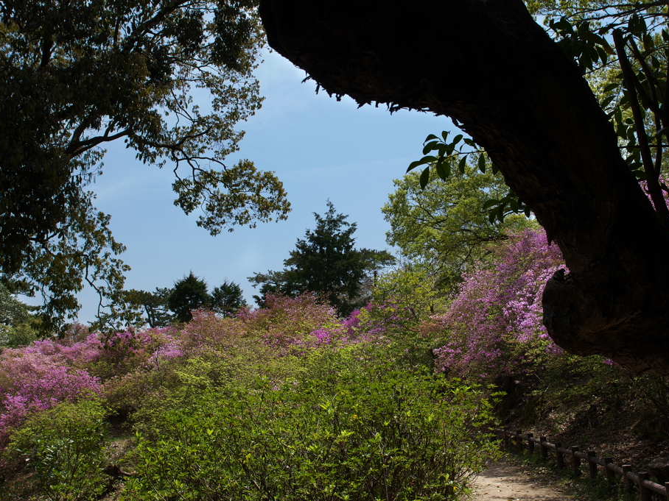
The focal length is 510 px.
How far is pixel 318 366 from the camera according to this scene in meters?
8.88

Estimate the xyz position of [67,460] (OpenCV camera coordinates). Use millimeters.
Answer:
(-3800, 3001, 7332)

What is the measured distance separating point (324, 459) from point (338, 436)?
1.46 feet

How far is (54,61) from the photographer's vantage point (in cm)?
964

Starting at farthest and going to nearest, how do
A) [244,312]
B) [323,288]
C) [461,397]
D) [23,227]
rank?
[323,288] → [244,312] → [23,227] → [461,397]

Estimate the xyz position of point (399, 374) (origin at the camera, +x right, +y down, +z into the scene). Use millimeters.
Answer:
(600, 1137, 4721)

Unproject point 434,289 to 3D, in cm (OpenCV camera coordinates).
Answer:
(382, 149, 1963)

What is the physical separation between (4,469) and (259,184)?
801 cm

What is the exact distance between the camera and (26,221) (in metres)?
7.06

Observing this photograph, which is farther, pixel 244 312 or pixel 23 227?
pixel 244 312

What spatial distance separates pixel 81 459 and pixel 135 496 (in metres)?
3.58

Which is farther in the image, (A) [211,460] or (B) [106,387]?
(B) [106,387]

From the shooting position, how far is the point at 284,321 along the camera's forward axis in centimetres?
1736

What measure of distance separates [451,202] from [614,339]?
19030 millimetres

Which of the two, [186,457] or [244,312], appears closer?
[186,457]

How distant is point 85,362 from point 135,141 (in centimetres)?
983

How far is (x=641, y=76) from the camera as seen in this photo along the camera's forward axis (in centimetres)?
255

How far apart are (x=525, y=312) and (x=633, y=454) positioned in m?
2.85

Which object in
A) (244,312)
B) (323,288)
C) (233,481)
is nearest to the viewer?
(233,481)

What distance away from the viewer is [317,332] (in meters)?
13.7

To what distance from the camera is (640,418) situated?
7162 millimetres

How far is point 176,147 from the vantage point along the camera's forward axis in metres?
10.8

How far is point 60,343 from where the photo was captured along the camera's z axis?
21269 millimetres
